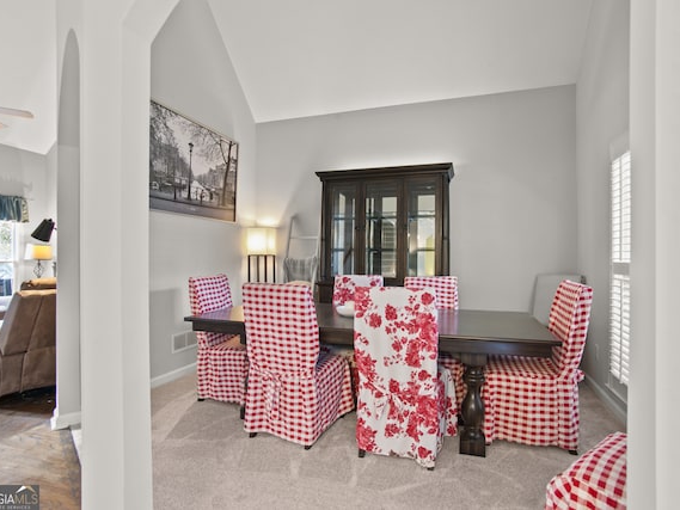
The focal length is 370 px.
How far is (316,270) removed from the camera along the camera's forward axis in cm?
425

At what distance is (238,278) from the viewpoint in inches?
170

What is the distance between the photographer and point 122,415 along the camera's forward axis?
4.35 ft

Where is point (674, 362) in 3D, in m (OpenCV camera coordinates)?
(0.36, 0.11, 0.39)

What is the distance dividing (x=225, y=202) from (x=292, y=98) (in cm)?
148

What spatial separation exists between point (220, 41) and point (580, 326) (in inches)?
168

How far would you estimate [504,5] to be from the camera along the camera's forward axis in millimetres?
3277

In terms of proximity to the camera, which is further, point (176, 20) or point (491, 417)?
point (176, 20)

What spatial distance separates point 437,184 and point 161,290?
272 cm

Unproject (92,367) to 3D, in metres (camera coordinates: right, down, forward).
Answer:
(-0.89, 0.40, 1.34)

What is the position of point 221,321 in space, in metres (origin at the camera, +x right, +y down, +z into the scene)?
(-0.76, 0.43, 2.41)

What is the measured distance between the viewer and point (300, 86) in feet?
14.0

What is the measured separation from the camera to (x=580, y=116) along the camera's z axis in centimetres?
340

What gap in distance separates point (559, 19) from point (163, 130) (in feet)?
11.8

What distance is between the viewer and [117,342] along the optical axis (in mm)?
1329

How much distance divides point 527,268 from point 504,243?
328 mm

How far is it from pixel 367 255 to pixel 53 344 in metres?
2.80

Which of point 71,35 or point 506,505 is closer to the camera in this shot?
point 506,505

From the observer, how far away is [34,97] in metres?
4.49

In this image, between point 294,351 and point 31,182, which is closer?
point 294,351

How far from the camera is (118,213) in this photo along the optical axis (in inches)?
52.6

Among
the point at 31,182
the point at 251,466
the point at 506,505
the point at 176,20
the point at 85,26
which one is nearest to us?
the point at 85,26

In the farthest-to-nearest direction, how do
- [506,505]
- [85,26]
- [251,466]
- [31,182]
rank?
[31,182], [251,466], [506,505], [85,26]
